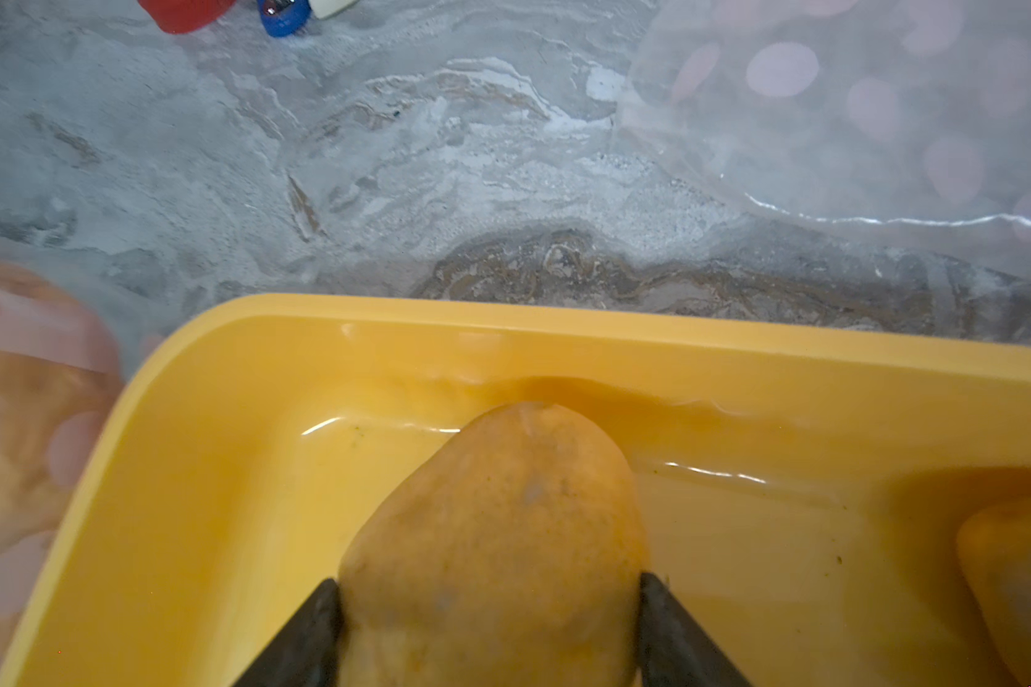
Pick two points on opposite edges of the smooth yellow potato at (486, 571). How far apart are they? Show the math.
True size: about 6.4 cm
Opposite edges: (340, 571), (641, 571)
Apparent size = 641 - 340 = 301 px
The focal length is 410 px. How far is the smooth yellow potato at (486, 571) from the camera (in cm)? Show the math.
Distance = focal length * true size / apparent size = 410 * 6.4 / 301 = 8.7 cm
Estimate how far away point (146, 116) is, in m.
0.313
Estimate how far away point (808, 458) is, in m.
0.142
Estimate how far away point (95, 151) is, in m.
0.314
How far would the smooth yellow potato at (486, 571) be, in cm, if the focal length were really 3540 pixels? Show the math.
Distance = focal length * true size / apparent size = 3540 * 6.4 / 301 = 75.3 cm
